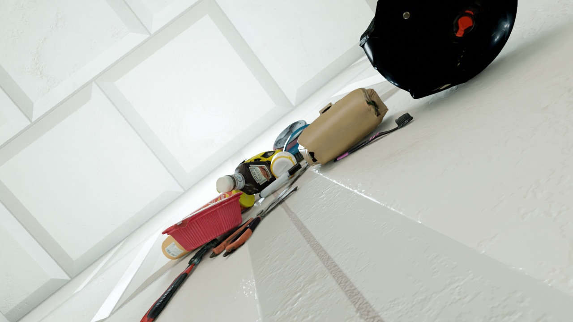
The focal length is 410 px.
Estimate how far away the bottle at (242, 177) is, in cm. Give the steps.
Edges: (217, 179), (275, 179)
Actual size across the line of sight ≈ 13.8 cm
Apparent size = 275 − 217 = 58 px
Distance from the camera = focal length × actual size ÷ apparent size = 410 × 13.8 ÷ 58 = 97.6 cm
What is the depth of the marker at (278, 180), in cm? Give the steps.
Edges: (260, 197), (301, 165)
Actual size across the line of sight ≈ 12.3 cm
Apparent size = √((301 − 260)² + (197 − 165)²) = 52 px
Distance from the camera = focal length × actual size ÷ apparent size = 410 × 12.3 ÷ 52 = 97.0 cm
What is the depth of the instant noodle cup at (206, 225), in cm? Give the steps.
Edges: (163, 234), (241, 192)
Actual size across the line of sight ≈ 19.0 cm
Apparent size = √((241 − 163)² + (234 − 192)²) = 89 px
Distance from the camera = focal length × actual size ÷ apparent size = 410 × 19.0 ÷ 89 = 87.5 cm
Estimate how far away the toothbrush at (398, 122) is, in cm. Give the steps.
Edges: (333, 161), (409, 113)
Actual size across the line of sight ≈ 17.0 cm
Apparent size = √((409 − 333)² + (161 − 113)²) = 90 px
Distance from the camera = focal length × actual size ÷ apparent size = 410 × 17.0 ÷ 90 = 77.4 cm
